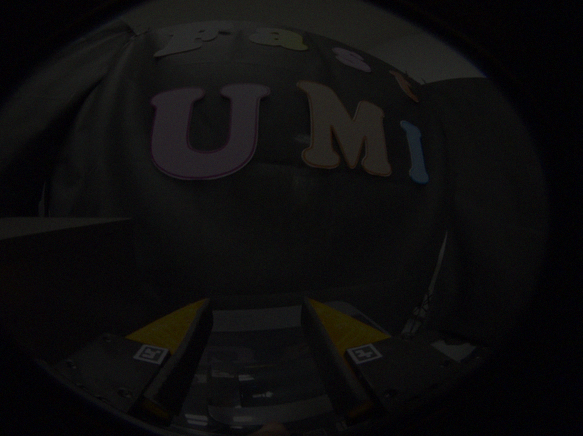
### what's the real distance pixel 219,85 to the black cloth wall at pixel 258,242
45 cm

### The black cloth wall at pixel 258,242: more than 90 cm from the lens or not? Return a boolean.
false

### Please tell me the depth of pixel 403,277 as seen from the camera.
60 cm

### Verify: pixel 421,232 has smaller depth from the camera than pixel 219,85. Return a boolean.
false

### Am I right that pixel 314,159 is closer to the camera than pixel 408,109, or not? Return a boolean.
true

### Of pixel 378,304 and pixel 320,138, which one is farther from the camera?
pixel 378,304

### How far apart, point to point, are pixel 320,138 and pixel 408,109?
51 cm

